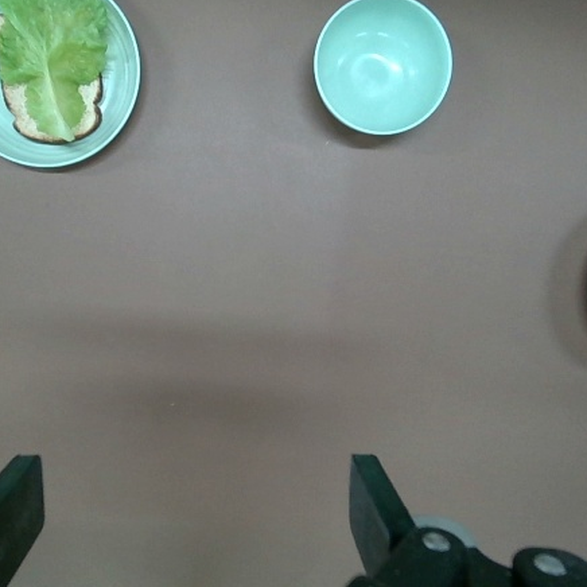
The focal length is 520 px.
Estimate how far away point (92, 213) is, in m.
0.570
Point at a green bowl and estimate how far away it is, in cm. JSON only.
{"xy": [383, 61], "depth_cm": 54.0}
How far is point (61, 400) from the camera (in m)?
0.589
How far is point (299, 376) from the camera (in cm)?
58.3
